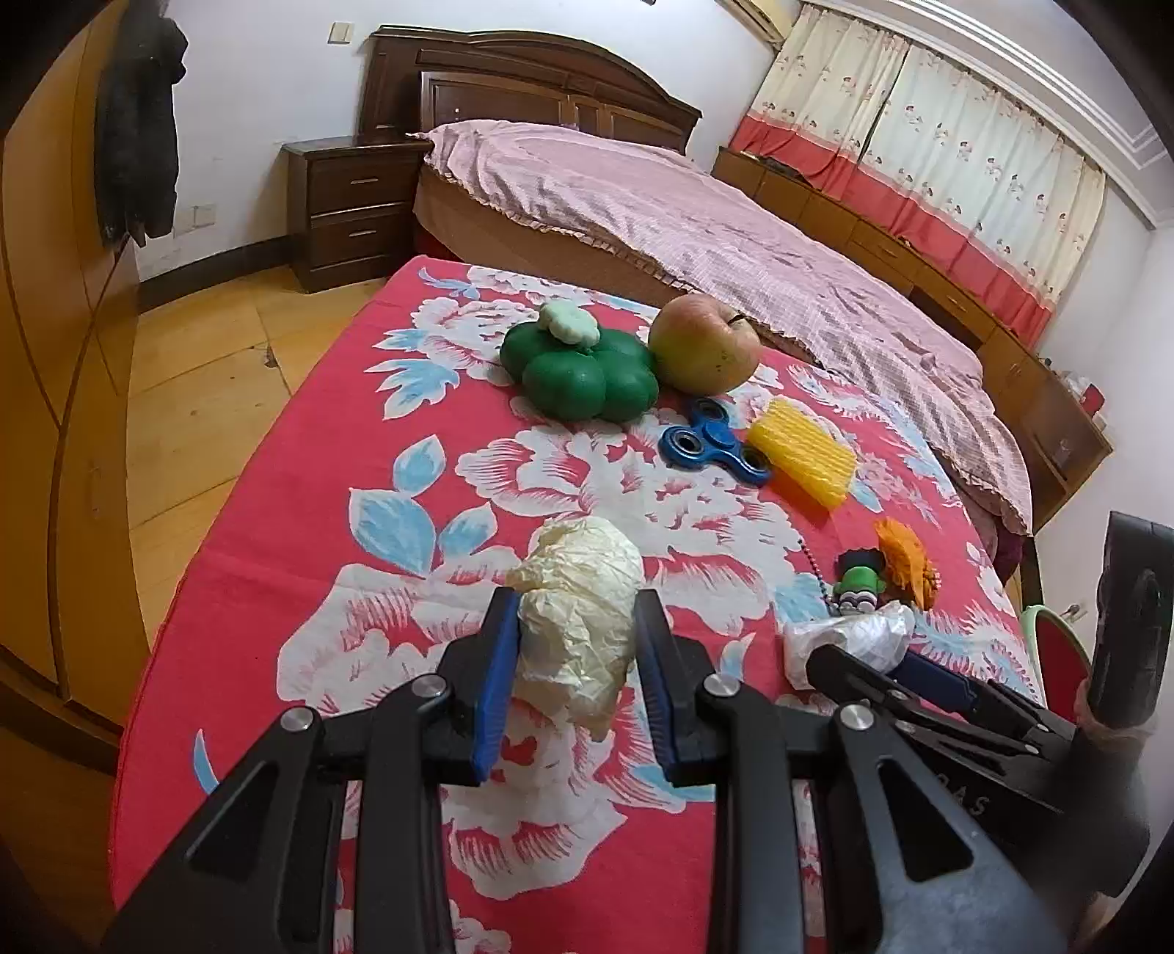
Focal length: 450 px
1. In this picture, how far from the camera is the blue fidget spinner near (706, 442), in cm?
25.4cm.
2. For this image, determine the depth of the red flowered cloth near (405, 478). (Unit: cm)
18.9cm.
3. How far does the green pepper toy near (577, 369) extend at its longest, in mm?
91mm.
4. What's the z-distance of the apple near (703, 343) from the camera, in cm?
25.4cm.
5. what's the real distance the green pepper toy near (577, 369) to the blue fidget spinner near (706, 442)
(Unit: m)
0.086m.
